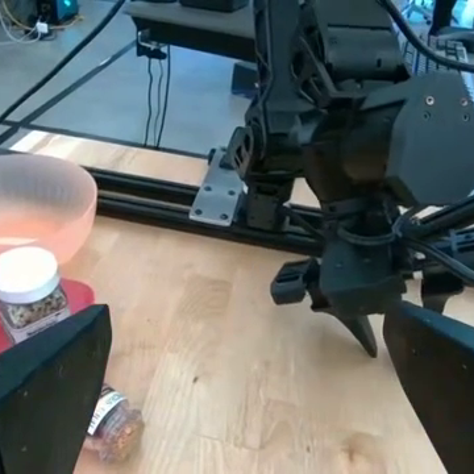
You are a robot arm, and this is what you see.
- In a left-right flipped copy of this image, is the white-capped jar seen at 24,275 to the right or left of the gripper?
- right
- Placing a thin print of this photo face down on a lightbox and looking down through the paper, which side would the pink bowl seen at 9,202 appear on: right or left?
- right
